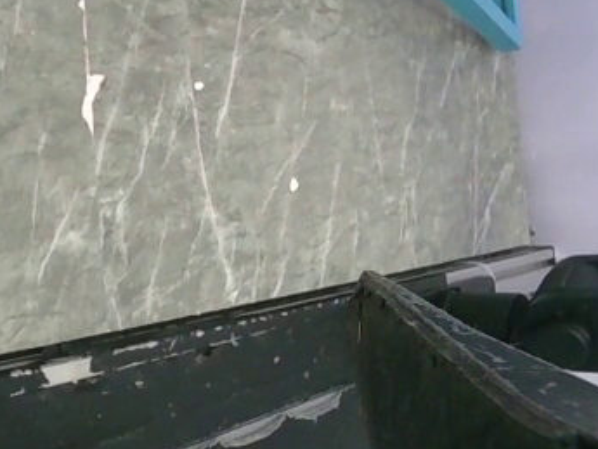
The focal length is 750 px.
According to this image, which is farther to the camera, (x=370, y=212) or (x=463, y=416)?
(x=370, y=212)

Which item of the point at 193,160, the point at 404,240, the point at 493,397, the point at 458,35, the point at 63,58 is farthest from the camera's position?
the point at 458,35

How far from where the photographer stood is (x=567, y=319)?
0.576 metres

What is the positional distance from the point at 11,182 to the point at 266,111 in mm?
204

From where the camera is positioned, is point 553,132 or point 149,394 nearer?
point 149,394

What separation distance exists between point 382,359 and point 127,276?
0.277m

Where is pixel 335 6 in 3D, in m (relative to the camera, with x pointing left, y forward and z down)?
(-0.026, 0.570, -0.164)

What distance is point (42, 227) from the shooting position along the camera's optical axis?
1.133 ft

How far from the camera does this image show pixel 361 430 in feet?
1.813

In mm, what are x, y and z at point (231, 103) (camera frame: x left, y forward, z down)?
(43, 465, -76)

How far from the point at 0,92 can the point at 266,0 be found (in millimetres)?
225

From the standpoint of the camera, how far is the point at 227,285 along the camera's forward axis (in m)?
0.454

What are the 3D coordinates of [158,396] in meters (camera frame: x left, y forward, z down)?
(0.076, 0.402, 0.093)

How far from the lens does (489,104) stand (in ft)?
2.620

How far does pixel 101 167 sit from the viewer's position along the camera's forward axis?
1.236ft

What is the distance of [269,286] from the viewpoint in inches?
19.14

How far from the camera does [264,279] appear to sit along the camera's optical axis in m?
0.482

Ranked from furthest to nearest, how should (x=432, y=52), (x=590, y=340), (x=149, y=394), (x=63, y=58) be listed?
1. (x=432, y=52)
2. (x=590, y=340)
3. (x=149, y=394)
4. (x=63, y=58)

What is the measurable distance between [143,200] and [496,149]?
1.621 feet

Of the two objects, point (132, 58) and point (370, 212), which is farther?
point (370, 212)

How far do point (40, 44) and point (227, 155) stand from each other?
0.478ft

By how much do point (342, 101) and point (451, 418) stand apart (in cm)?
48.2

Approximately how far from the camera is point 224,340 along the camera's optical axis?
0.446 m
